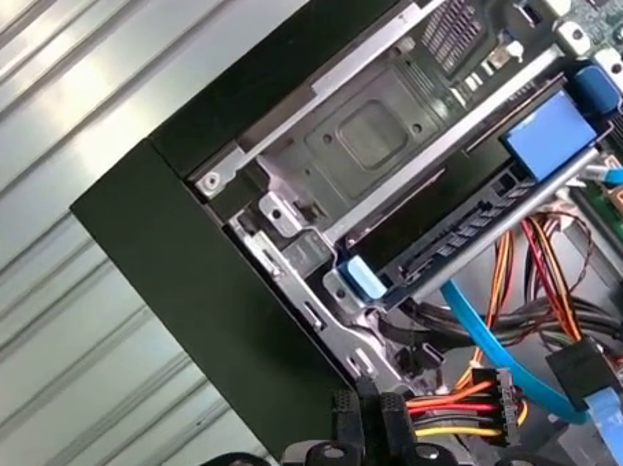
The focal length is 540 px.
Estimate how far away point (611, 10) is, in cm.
33.0
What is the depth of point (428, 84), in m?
0.347
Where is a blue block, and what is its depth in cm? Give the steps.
Location: (546, 140)
Opposite edges: (519, 161), (579, 113)
Size in the image = √((579 − 519)² + (161 − 113)²) = 77 px
Physical size ≈ 2.7 cm
Depth = focal length × physical size ÷ size in the image = 540 × 2.7 ÷ 77 = 18.9 cm
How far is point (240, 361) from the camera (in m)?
0.180
